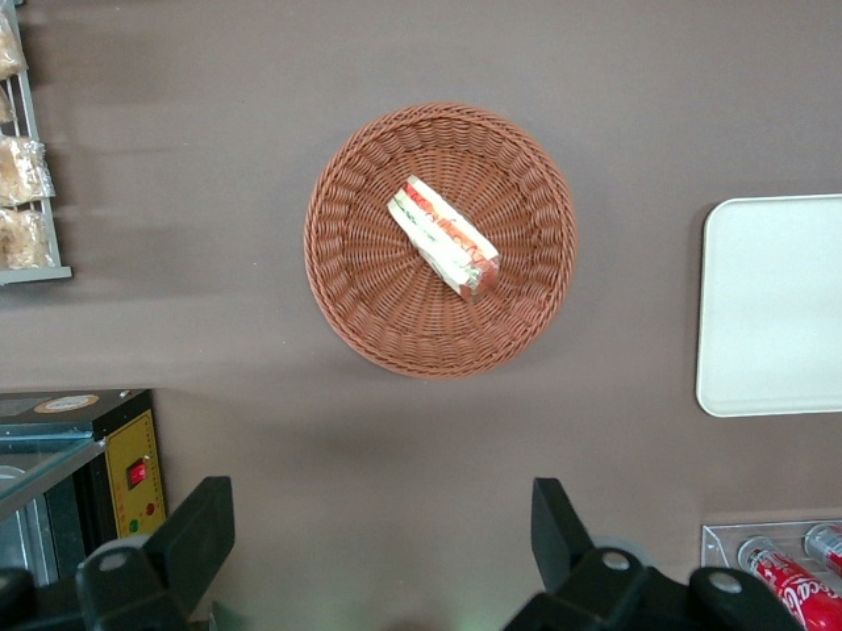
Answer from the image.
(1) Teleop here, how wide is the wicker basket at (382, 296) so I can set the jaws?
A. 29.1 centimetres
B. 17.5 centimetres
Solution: A. 29.1 centimetres
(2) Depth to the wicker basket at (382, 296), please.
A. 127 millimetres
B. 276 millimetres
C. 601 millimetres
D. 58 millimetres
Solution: C. 601 millimetres
